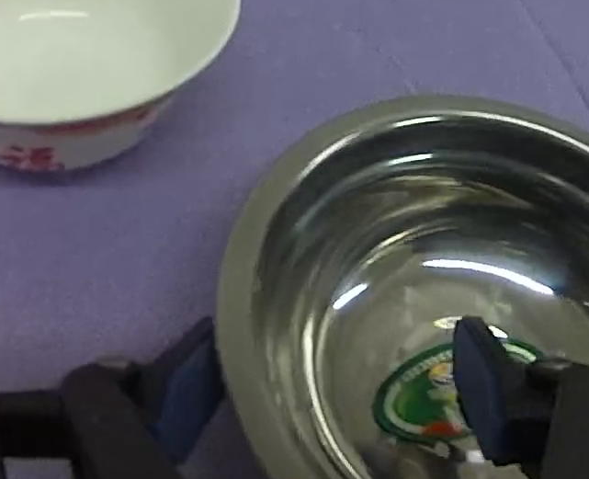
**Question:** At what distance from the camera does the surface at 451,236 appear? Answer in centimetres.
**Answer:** 19.7

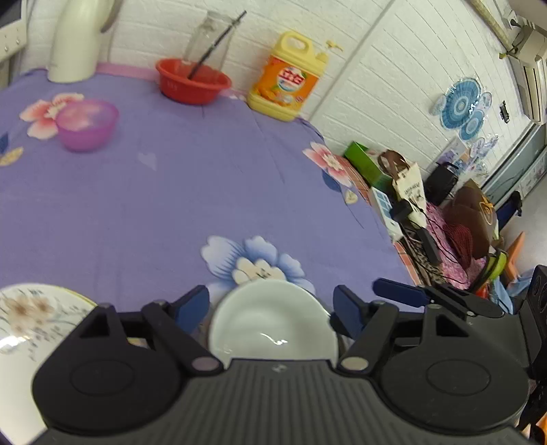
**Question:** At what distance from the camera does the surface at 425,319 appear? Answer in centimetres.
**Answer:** 8.0

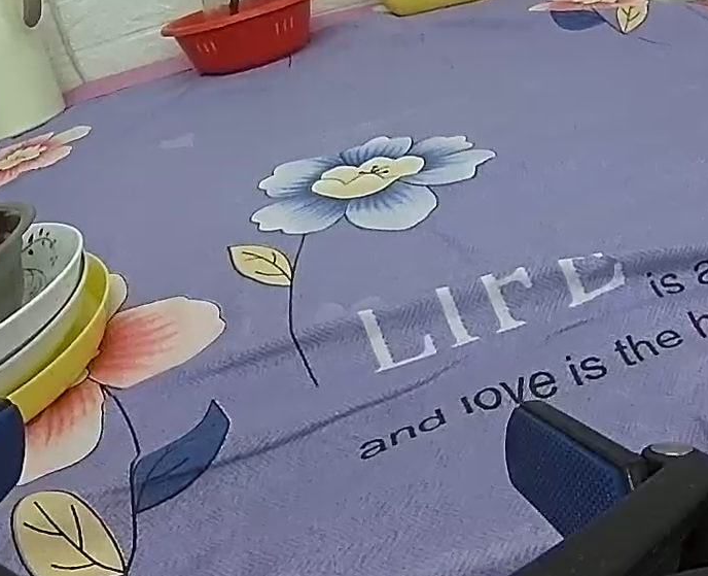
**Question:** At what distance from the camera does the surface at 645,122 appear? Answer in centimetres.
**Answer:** 40.6

